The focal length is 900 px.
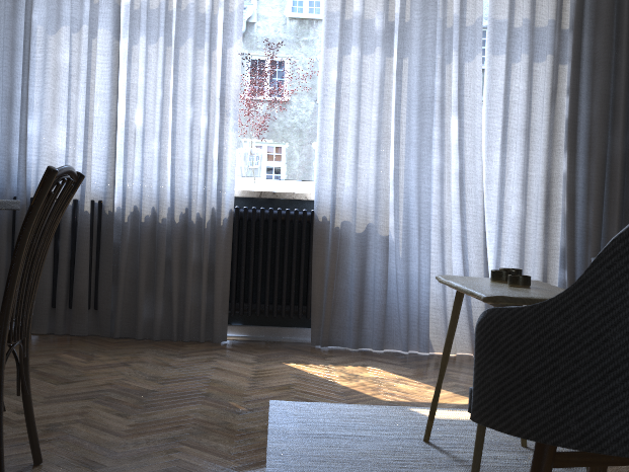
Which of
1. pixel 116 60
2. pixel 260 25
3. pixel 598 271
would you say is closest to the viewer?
pixel 598 271

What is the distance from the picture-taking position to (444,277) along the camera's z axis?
283 centimetres

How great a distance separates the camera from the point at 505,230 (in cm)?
486

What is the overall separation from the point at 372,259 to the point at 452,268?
0.43 meters

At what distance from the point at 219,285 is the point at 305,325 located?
0.57 metres

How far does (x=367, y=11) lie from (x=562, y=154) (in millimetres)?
1295

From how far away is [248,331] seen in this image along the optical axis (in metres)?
5.03

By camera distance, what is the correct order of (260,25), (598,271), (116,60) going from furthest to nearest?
(260,25) → (116,60) → (598,271)

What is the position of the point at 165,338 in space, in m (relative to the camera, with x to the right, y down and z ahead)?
(-0.81, 0.56, 4.85)

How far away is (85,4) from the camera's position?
4.84m

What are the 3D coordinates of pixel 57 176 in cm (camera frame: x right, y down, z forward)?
(-63, -14, 217)

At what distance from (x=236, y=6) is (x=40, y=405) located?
253 centimetres

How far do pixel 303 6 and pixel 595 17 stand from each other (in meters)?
1.61

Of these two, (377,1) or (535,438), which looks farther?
(377,1)

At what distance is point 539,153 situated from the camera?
192 inches

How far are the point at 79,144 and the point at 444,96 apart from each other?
198 cm

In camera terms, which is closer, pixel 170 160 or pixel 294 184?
pixel 170 160

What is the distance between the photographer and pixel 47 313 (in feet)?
15.8

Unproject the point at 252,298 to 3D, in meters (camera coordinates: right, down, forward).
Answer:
(-0.34, 0.34, 4.96)

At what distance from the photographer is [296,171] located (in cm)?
524

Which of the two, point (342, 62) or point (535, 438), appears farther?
point (342, 62)

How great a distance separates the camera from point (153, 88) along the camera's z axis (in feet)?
15.7

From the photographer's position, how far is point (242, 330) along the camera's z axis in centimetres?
503
